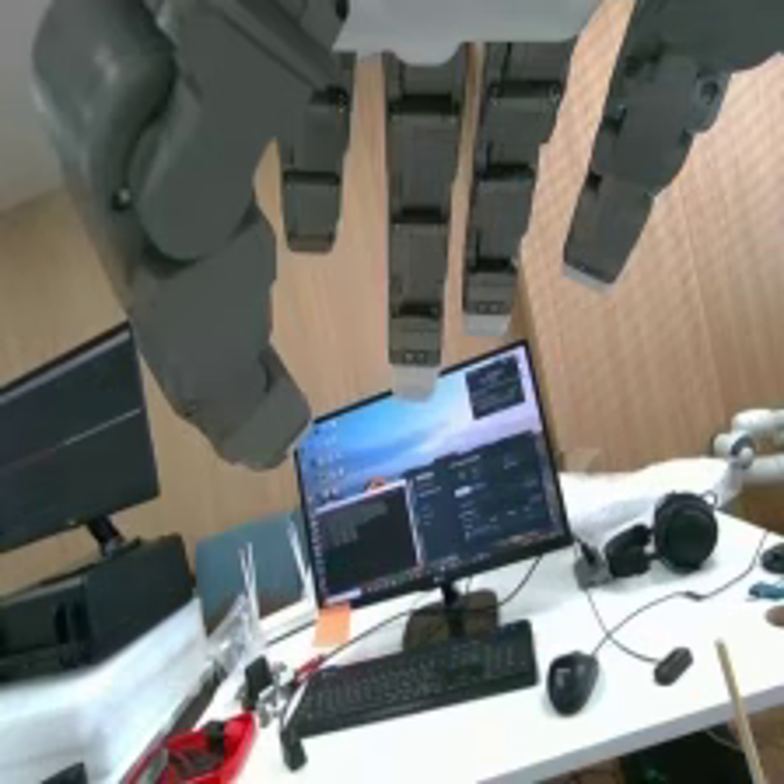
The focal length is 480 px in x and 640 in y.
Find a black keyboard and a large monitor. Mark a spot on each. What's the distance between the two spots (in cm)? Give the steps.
Black keyboard: at (505, 659), depth ≈ 78.4 cm
Large monitor: at (397, 495), depth ≈ 100.9 cm
Offset across the image ≈ 24.5 cm
Depth offset = 100.9 − 78.4 = 22.5 cm
Straight-line distance = √(offset across the image² + depth offset²) = √(24.5² + 22.5²) = 33.3 cm
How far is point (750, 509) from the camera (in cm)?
258.6
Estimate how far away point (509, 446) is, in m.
0.96
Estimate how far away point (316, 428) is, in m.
1.06
